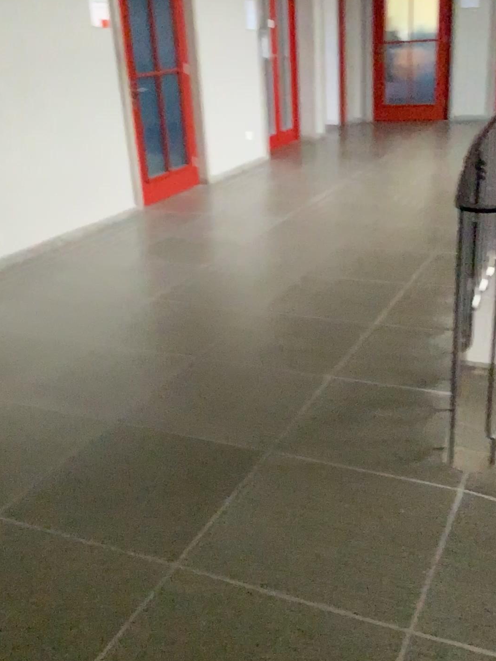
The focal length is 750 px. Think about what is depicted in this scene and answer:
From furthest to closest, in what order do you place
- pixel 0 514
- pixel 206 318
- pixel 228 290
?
1. pixel 228 290
2. pixel 206 318
3. pixel 0 514

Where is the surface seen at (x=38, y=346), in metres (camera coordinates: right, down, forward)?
(-1.05, 0.08, 3.77)

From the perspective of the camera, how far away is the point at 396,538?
2.21 metres

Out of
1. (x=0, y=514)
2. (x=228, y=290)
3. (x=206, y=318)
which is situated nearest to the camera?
(x=0, y=514)

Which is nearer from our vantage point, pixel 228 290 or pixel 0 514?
pixel 0 514

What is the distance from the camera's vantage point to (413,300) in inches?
162

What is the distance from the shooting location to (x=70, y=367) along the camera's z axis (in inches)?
138

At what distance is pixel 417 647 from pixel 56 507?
1.23 m

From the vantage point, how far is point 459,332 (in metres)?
3.21

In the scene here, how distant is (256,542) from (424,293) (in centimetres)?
236

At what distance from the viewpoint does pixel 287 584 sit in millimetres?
2060

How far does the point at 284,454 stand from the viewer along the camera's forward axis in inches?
106

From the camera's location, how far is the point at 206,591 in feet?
6.73

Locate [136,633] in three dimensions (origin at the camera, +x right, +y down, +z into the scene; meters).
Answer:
(-0.28, 0.78, 1.91)

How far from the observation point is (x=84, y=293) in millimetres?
4498

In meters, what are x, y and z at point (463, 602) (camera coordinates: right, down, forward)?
(0.56, 0.71, 1.95)

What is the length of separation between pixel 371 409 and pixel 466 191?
107 centimetres

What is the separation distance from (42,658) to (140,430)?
1133 mm

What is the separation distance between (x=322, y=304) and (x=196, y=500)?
190 cm

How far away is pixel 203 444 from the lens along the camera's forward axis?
9.10 feet

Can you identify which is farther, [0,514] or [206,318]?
[206,318]

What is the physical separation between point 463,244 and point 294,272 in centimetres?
160
